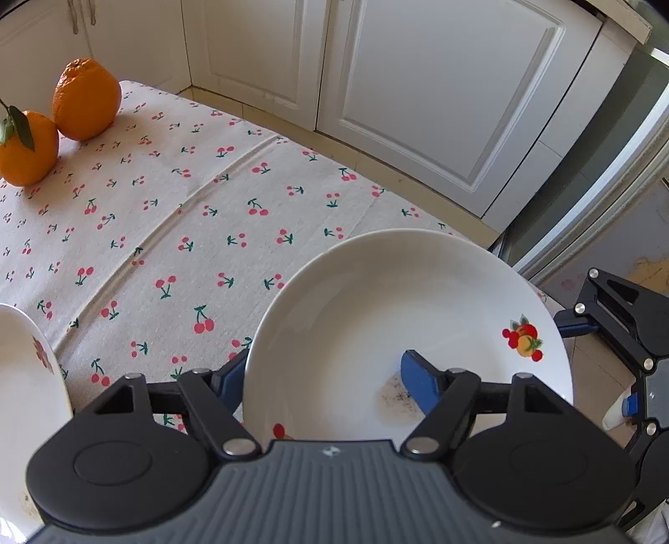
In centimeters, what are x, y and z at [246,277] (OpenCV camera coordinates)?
(-5.0, -0.3, 18.2)

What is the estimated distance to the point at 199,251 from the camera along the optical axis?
18.7 cm

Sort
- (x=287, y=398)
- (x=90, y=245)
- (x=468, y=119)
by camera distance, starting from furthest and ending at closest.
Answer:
1. (x=468, y=119)
2. (x=90, y=245)
3. (x=287, y=398)

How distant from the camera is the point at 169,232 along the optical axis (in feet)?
0.62

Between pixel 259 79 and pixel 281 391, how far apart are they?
40.45 inches

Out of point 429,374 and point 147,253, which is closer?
point 429,374

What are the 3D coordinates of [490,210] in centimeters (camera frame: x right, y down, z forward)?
(45.0, -20.0, 78.5)

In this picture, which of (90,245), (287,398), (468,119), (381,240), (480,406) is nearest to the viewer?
(480,406)

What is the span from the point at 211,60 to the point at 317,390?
3.934 feet

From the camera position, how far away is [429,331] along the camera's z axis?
16.3 cm

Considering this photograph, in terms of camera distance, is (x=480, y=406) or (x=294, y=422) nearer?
(x=480, y=406)

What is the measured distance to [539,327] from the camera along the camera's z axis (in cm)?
15.0

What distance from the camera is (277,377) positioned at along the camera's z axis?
0.13m

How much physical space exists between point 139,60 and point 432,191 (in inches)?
43.09

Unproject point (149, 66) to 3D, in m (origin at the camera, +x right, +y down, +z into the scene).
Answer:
(-0.652, -0.772, 0.778)

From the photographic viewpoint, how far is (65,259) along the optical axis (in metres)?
0.17

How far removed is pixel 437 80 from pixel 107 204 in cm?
70.2

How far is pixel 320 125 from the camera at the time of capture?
0.89 metres

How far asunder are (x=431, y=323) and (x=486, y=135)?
671 millimetres

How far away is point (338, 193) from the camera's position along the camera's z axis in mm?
221

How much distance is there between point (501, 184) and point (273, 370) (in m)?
0.79

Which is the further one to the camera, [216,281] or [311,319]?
[216,281]

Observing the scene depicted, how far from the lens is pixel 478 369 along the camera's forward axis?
15.9 centimetres
